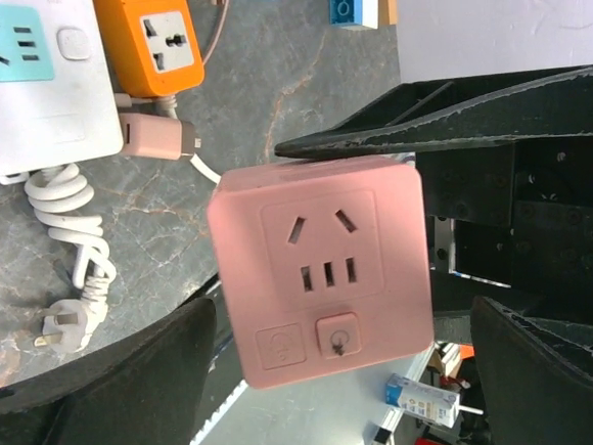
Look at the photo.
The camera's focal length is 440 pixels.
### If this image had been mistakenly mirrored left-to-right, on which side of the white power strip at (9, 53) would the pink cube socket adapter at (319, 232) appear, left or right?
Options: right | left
left

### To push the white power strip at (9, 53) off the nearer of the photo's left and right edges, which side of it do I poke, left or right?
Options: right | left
right

